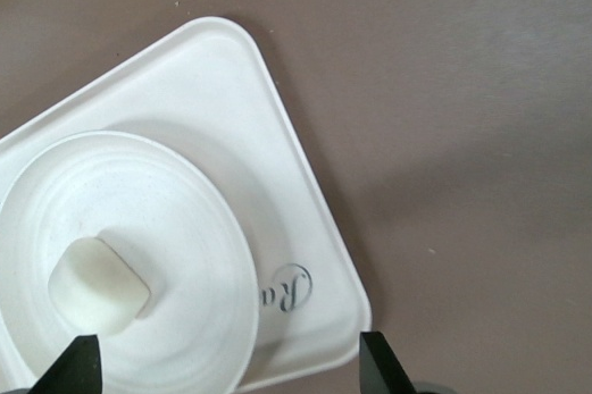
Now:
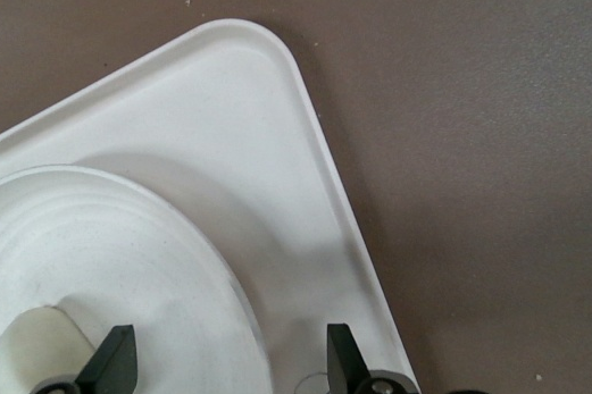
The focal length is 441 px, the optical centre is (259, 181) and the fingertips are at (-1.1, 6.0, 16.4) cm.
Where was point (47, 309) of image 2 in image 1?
[89, 240]
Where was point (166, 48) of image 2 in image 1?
[163, 40]
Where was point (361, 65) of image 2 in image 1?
[304, 45]
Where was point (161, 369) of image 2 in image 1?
[177, 275]
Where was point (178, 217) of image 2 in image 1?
[184, 163]
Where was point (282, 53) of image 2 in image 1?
[247, 40]
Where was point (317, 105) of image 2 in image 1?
[274, 75]
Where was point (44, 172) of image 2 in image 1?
[82, 137]
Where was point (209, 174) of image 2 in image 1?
[203, 131]
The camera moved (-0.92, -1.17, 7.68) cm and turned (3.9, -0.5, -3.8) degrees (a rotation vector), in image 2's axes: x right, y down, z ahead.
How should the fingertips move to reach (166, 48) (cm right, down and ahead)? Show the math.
In image 1: (163, 40)
Lens distortion: small
Corrected for the turn = (163, 40) rotated by (-3.9, 0.5, 3.8) degrees = (177, 67)
Parallax in y = 67 - 48 = 19 px
Pixels from centre = 67 - 181 = -114 px
Depth = (focal length * move down - pixels from centre * move ahead) / parallax = (441 * (-1.17) - (-114) * 7.68) / 19 = (-515.97 - (-875.52)) / 19 = 359.55 / 19 = 18.9 cm
Right of the camera = (x - centre x) * depth / focal length = (166 - 259) * 18.9 / 441 = -4.0 cm
Down from the camera = (y - centre y) * depth / focal length = (48 - 181) * 18.9 / 441 = -5.7 cm
From the fingertips = (right, down, depth) - fingertips = (-4.0, -5.7, 18.9) - (-1.1, 6.0, 16.4) = (-2.9, -11.7, 2.5) cm
Between the fingers? no
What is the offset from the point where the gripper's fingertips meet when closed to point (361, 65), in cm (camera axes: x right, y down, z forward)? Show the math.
In image 1: (304, 45)
Lens distortion: small
Corrected for the turn = (304, 45) rotated by (-3.9, 0.5, 3.8) degrees = (315, 80)
Parallax in x = 315 - 361 = -46 px
Pixels from centre = 315 - 259 = 56 px
Depth = (focal length * move right - pixels from centre * move ahead) / parallax = (441 * (-0.92) - 56 * 7.68) / (-46) = (-405.72 - 430.08) / (-46) = -835.8 / (-46) = 18.2 cm
Right of the camera = (x - centre x) * depth / focal length = (361 - 259) * 18.2 / 441 = 4.2 cm
Down from the camera = (y - centre y) * depth / focal length = (65 - 181) * 18.2 / 441 = -4.8 cm
From the fingertips = (right, down, depth) - fingertips = (4.2, -4.8, 18.2) - (-1.1, 6.0, 16.4) = (5.3, -10.8, 1.8) cm
Between the fingers? no
